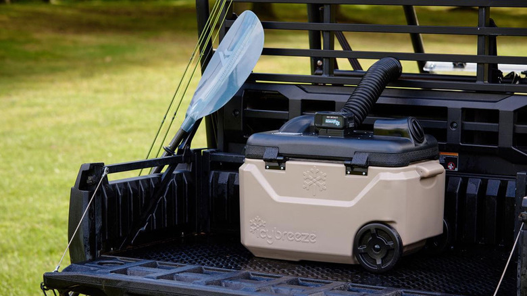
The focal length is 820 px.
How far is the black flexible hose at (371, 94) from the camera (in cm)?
297.5
